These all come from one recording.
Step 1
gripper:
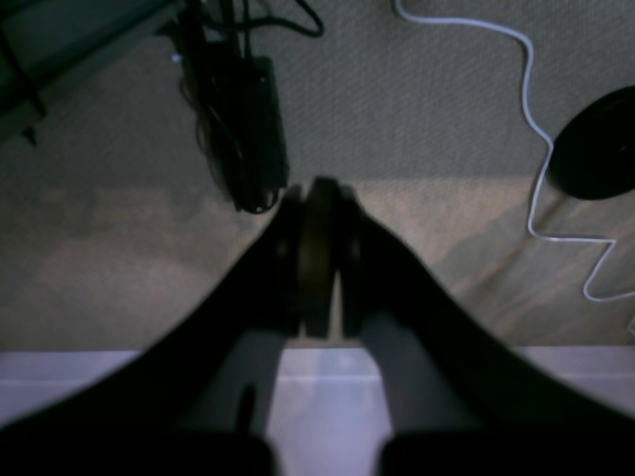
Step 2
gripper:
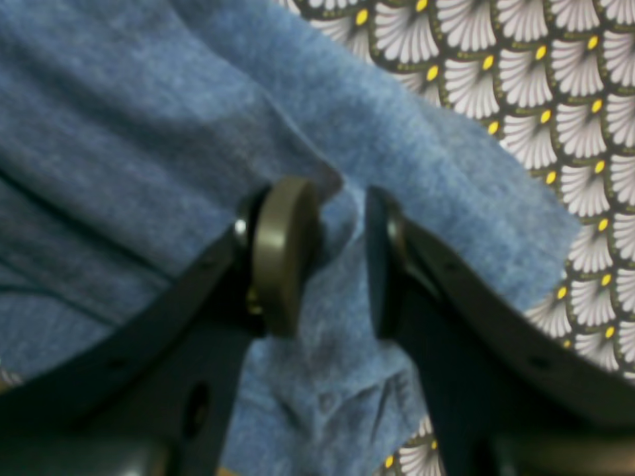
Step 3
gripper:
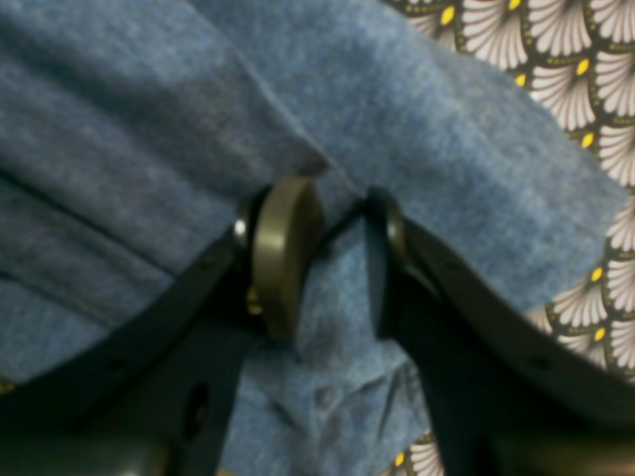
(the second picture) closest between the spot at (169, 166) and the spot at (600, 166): the spot at (169, 166)
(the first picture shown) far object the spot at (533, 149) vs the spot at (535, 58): the spot at (533, 149)
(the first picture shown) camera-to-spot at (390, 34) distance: 0.231 m
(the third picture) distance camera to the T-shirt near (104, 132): 0.112 m
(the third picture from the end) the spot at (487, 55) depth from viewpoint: 0.241 m
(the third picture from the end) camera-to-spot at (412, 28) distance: 0.229 m
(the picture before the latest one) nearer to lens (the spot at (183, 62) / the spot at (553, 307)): the spot at (183, 62)
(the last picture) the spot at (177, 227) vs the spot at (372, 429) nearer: the spot at (177, 227)
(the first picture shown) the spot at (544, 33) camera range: 0.234 m
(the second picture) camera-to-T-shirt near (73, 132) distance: 0.121 m
